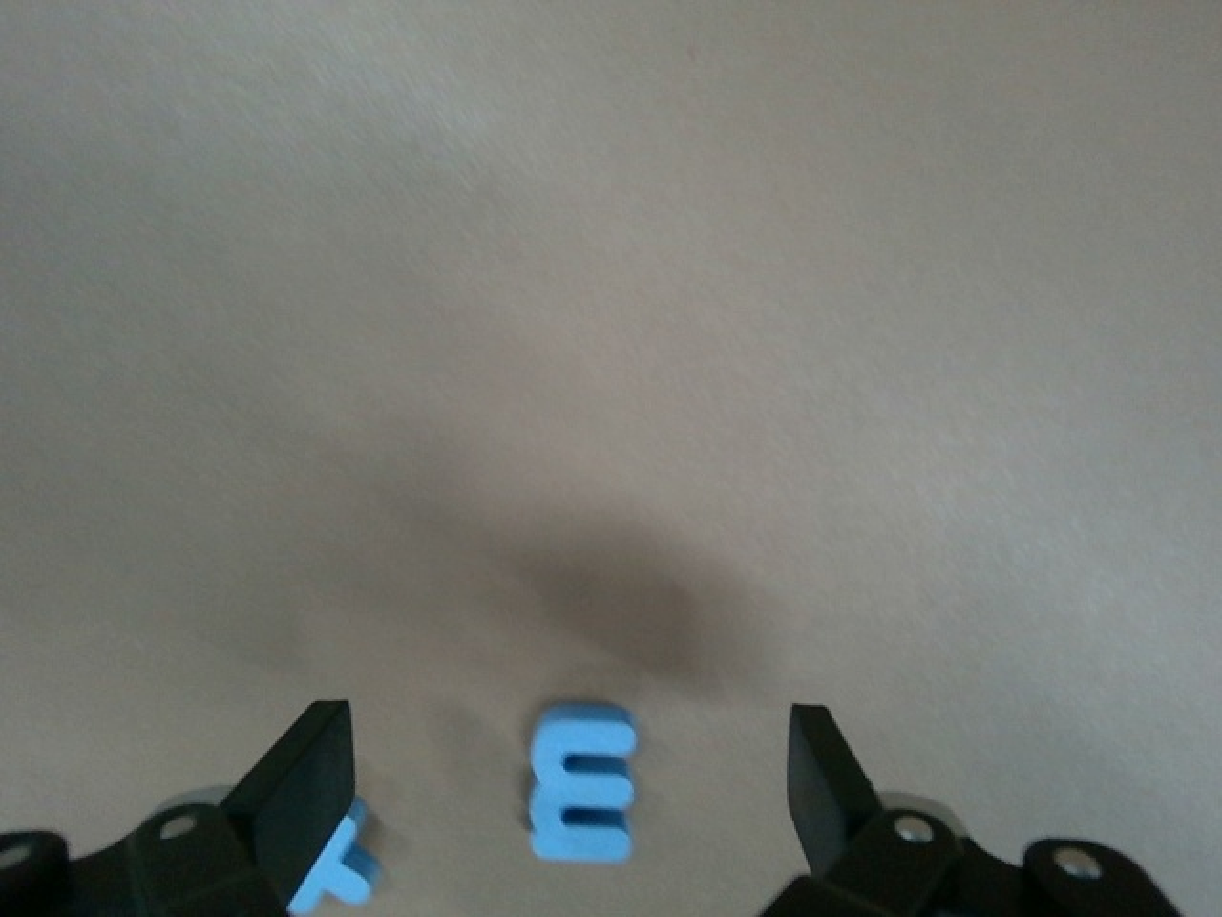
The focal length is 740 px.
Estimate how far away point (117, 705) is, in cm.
17.7
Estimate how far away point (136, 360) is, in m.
0.165
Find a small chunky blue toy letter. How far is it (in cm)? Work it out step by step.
Position in the image: (583, 744)
Edges: (579, 861), (584, 706)
Apparent span = sqrt((584 - 579)^2 + (861 - 706)^2) = 155 px
Physical span ≈ 3.7 cm
Distance = focal length * physical span / apparent span = 740 * 3.7 / 155 = 17.7 cm
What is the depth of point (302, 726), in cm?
13.7
